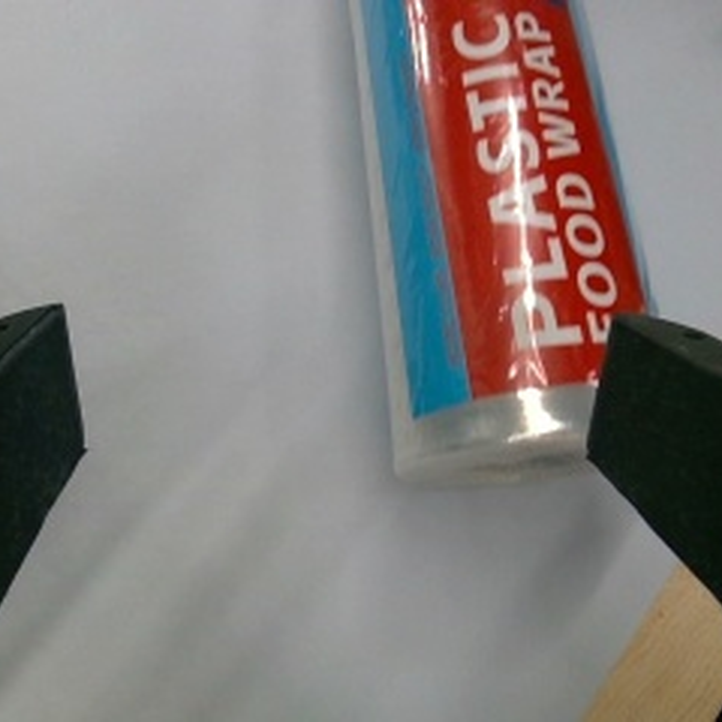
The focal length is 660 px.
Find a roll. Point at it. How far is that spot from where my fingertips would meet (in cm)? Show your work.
Where the fingertips would meet: at (350, 373), depth ≈ 11.2 cm
Roll: at (497, 227), depth ≈ 13.0 cm
Ahead = object depth − fingertip depth = 13.0 − 11.2 = 1.8 cm
Right of the fingertips ≈ 3.1 cm
Down from the fingertips ≈ -2.9 cm
Total distance = √(ahead² + right² + down²) = √(1.8² + 3.1² + (-2.9)²) = 4.6 cm
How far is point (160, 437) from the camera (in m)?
0.179
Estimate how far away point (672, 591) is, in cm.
16.1
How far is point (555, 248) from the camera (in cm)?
12.7
